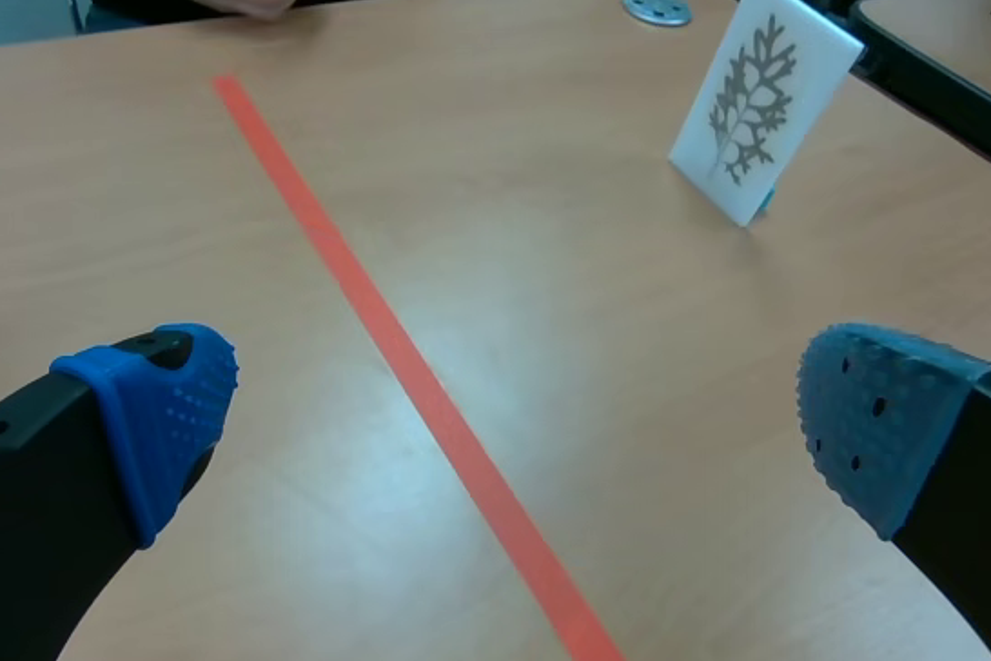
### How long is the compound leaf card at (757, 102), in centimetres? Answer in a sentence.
It's about 14.6 cm long.

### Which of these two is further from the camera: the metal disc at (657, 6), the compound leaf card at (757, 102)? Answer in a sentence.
The farther one is the metal disc.

